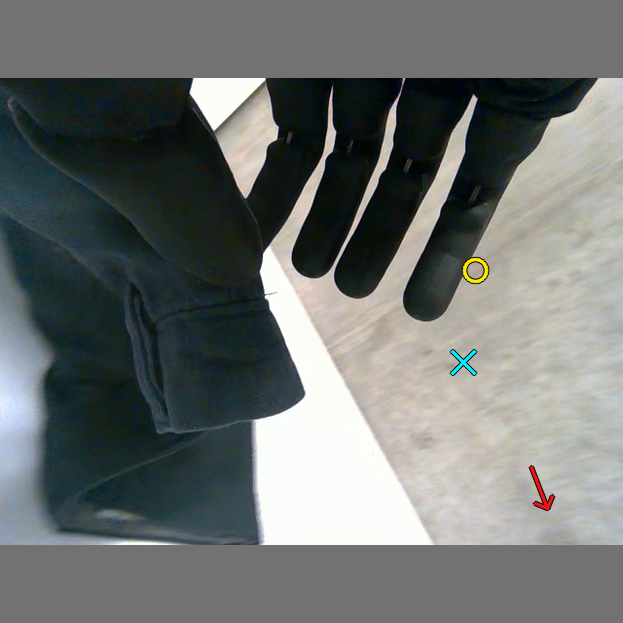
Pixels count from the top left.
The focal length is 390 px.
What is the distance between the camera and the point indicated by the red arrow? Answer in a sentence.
The range from the camera to the point indicated by the red arrow is 0.511 meters.
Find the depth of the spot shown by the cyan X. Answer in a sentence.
The z-distance from the camera to the spot shown by the cyan X is 0.585 meters.
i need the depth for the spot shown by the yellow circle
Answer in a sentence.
The photo places the spot shown by the yellow circle at a depth of 0.595 meters.
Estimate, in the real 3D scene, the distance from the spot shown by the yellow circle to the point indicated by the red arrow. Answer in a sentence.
From the spot shown by the yellow circle to the point indicated by the red arrow it is 0.345 meters.
